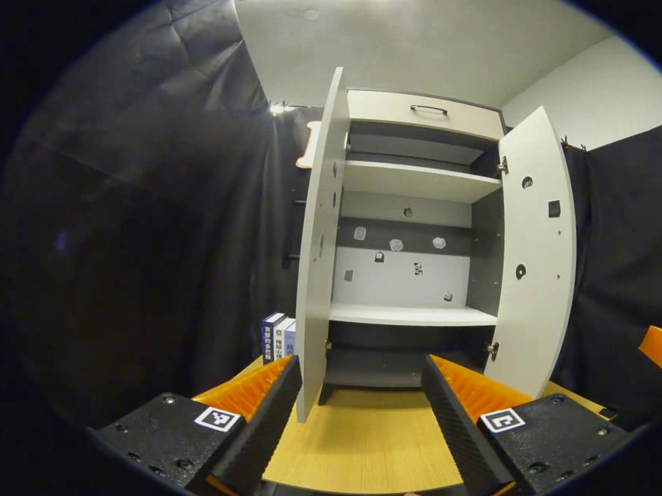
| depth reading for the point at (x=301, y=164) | 59 centimetres |
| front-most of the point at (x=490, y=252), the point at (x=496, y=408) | The point at (x=496, y=408) |
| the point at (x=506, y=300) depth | 27 centimetres |
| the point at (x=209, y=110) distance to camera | 44 centimetres |
